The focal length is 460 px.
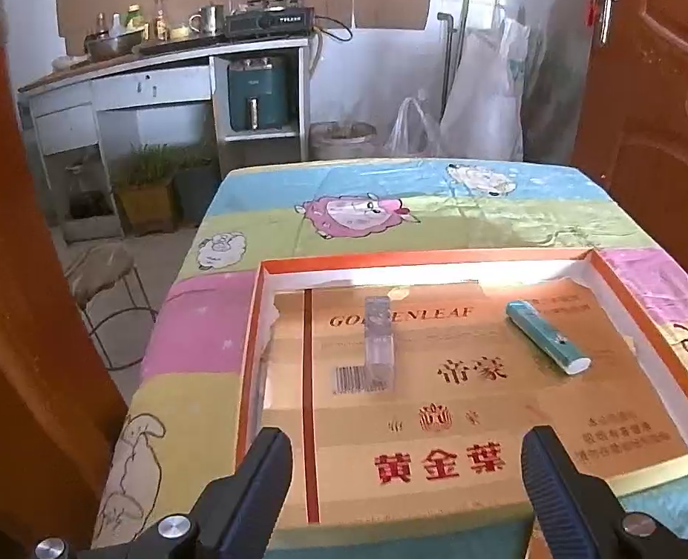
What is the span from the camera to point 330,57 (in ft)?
6.24

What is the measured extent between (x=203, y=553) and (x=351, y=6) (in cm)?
213.7

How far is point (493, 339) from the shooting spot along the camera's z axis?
326 millimetres

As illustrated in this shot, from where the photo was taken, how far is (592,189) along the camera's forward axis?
58.7 centimetres

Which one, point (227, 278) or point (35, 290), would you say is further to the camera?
point (227, 278)

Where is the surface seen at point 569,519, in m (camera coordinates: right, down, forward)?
(0.044, 0.048, 0.073)

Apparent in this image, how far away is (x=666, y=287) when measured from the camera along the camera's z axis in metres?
0.38

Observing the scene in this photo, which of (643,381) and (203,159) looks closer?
(643,381)

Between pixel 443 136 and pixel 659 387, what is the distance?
1.43 m

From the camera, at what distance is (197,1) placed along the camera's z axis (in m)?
1.73

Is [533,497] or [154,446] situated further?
[154,446]

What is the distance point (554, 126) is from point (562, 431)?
4.958 ft

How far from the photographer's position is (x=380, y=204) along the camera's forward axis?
525mm

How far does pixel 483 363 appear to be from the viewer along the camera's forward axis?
0.30 meters

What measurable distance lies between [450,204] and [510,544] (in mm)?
401

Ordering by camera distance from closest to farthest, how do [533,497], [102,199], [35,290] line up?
1. [533,497]
2. [35,290]
3. [102,199]

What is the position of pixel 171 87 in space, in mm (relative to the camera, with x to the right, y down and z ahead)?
(-653, -705, 1494)

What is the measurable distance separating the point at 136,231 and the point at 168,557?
2.00 metres

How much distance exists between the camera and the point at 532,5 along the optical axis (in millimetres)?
1638

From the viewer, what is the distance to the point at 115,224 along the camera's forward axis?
182.3 cm

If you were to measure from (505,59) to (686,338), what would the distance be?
4.038 feet

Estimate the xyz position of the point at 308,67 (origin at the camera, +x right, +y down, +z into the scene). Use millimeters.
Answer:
(-155, -797, 1593)

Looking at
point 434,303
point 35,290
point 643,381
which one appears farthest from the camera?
point 434,303
